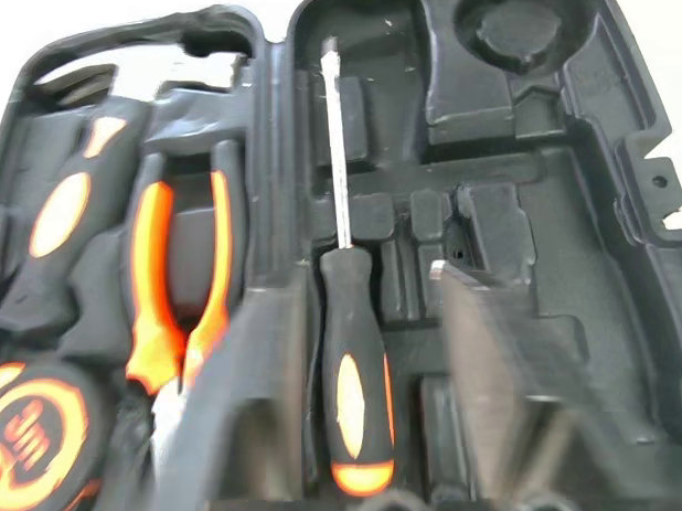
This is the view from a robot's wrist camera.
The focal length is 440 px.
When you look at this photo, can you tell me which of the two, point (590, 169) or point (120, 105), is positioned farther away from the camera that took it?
point (120, 105)
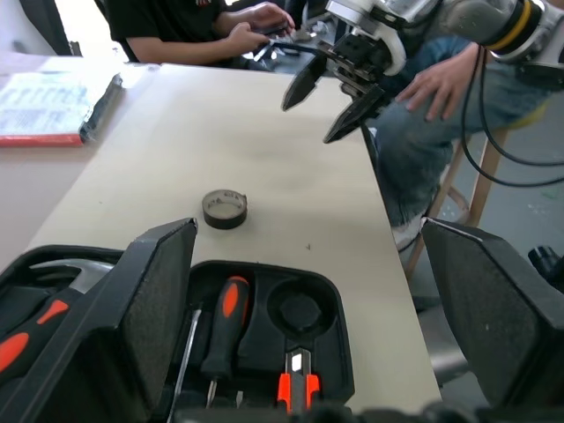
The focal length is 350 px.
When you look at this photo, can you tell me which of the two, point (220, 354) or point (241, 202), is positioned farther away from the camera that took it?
point (241, 202)
